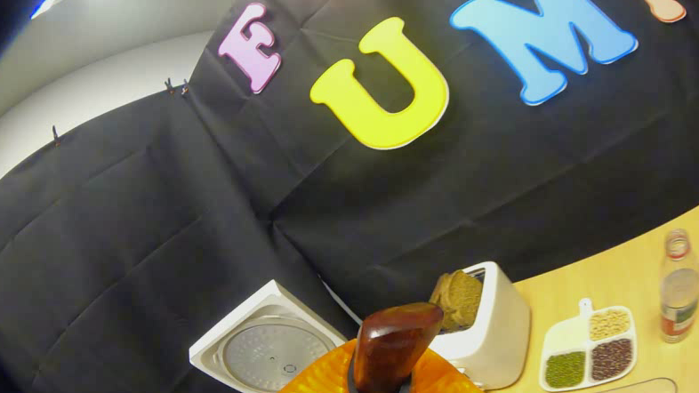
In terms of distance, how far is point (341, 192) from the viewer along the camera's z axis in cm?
86.4

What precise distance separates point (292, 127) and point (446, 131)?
0.466m

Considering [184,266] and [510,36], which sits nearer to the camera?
[510,36]

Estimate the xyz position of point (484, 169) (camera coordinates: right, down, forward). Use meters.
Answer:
(0.316, -0.078, 0.624)

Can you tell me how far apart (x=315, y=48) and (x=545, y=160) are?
0.666m

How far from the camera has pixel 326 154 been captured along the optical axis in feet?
2.738

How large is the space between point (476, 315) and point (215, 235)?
1106 millimetres

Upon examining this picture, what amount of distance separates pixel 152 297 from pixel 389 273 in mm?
1067

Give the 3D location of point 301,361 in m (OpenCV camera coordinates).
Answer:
(-0.087, 0.309, 0.402)

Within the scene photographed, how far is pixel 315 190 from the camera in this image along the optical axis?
91.0cm

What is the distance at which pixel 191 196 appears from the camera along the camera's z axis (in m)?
1.137

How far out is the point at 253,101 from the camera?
35.07 inches

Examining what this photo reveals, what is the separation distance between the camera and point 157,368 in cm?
79.3

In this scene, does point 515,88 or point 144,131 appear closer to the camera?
point 515,88

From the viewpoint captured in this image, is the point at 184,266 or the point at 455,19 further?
the point at 184,266

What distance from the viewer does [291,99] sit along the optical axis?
810 millimetres

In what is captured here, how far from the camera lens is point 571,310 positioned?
35.8cm

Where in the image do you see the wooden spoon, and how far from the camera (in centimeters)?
[387, 347], 7.9 centimeters
